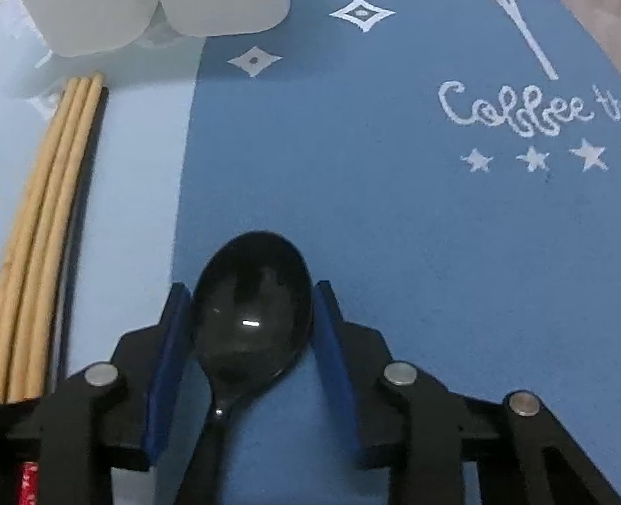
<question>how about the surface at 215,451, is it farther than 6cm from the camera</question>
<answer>yes</answer>
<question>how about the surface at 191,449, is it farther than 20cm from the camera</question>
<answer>no</answer>
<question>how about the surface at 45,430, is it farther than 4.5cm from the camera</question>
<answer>yes</answer>
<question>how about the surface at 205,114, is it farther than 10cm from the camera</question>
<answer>yes</answer>
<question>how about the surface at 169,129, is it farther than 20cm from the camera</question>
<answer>no</answer>
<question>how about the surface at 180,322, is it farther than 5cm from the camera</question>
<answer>yes</answer>
